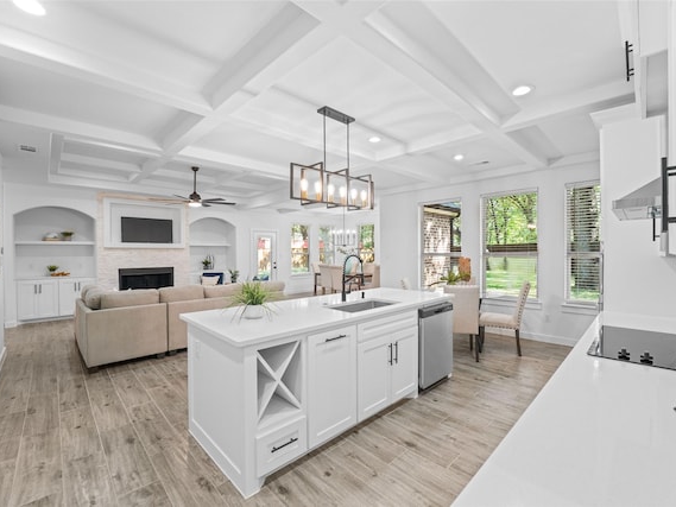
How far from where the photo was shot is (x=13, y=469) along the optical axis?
2.15 metres

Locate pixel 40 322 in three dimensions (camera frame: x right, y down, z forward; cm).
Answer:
(-572, 133, 642)

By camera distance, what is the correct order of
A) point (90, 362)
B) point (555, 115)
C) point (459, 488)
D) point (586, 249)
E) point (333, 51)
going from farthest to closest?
point (586, 249), point (90, 362), point (555, 115), point (333, 51), point (459, 488)

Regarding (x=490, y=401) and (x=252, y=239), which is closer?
(x=490, y=401)

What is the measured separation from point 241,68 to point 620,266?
120 inches

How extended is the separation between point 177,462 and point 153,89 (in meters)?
2.71

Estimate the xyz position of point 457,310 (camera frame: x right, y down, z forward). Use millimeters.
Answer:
(1548, 736, 4325)

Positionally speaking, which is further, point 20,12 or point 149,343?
point 149,343

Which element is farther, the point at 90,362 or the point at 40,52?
the point at 90,362

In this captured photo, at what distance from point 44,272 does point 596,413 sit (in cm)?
899

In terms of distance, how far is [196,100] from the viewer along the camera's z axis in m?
2.84

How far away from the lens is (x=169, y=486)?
6.56 ft

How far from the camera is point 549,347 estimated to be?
4805 mm

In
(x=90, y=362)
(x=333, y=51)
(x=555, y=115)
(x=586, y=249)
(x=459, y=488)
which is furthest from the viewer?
(x=586, y=249)

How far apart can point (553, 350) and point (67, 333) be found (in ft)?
24.9

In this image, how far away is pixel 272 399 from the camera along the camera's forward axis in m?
2.29

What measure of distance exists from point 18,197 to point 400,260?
24.1ft

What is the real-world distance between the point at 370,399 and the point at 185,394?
1858 mm

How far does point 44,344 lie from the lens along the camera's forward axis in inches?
194

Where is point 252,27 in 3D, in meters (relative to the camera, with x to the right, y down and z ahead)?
(-0.55, -1.46, 2.17)

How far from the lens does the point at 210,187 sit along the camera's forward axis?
7.10 m

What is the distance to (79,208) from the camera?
22.2ft

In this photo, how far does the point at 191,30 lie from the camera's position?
2.17 meters
